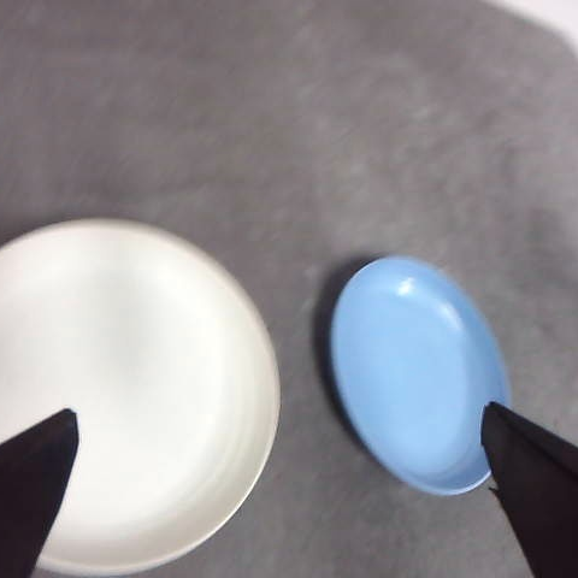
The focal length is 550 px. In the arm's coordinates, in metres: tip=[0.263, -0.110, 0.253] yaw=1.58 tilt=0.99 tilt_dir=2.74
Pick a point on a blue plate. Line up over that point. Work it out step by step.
Blue plate: pixel (418, 372)
Spot straight below the gripper: (69, 526)
Offset right in the image ~ 0.269 m
Offset up in the image ~ 0.136 m
Image right, in the arm's axes = (cos(yaw), sin(yaw)) = (cos(1.58), sin(1.58)) = (-0.009, 1.000)
Image up, in the arm's axes = (-sin(yaw), cos(yaw)) = (-1.000, -0.009)
Move = offset right * image right + offset up * image up = 0.269 * (-0.009, 1.000) + 0.136 * (-1.000, -0.009) = (-0.138, 0.268) m
New position = tip + move = (0.263, -0.110) + (-0.138, 0.268) = (0.125, 0.158) m
Length of the move = sqrt((-0.138)**2 + 0.268**2) = 0.301 m
Lined up already (within 0.02 m)? 0.301 >= 0.02, so no
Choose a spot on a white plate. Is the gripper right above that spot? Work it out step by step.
White plate: pixel (99, 390)
Spot straight below the gripper: (69, 526)
Offset right in the image ~ 0.005 m
Offset up in the image ~ 0.076 m
Image right, in the arm's axes = (cos(yaw), sin(yaw)) = (cos(1.58), sin(1.58)) = (-0.009, 1.000)
Image up, in the arm's axes = (-sin(yaw), cos(yaw)) = (-1.000, -0.009)
Move = offset right * image right + offset up * image up = 0.005 * (-0.009, 1.000) + 0.076 * (-1.000, -0.009) = (-0.076, 0.004) m
New position = tip + move = (0.263, -0.110) + (-0.076, 0.004) = (0.187, -0.106) m
Length of the move = sqrt((-0.076)**2 + 0.004**2) = 0.076 m
Lined up (within 0.02 m)? 0.076 >= 0.02, so no
